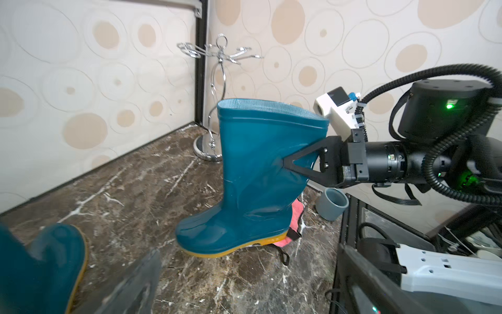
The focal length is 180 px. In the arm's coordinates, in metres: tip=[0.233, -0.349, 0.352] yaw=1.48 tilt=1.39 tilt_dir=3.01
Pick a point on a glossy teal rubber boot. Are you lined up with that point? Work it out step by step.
Glossy teal rubber boot: pixel (258, 177)
Where the gripper would land if it went straight down: below the picture
Error right in the picture: about 0.031 m
Error up in the picture: about 0.145 m
Picture right, in the arm's axes = (cos(yaw), sin(yaw)) = (cos(1.48), sin(1.48)) = (0.091, 0.996)
Picture up, in the arm's axes = (-sin(yaw), cos(yaw)) = (-0.996, 0.091)
Move = error right * picture right + error up * picture up = 0.031 * (0.091, 0.996) + 0.145 * (-0.996, 0.091) = (-0.142, 0.044) m
New position = tip + move = (0.233, -0.349) + (-0.142, 0.044) = (0.091, -0.305) m
Length of the move = sqrt((-0.142)^2 + 0.044^2) = 0.149 m
Lined up (within 0.02 m)? 0.149 >= 0.02, so no
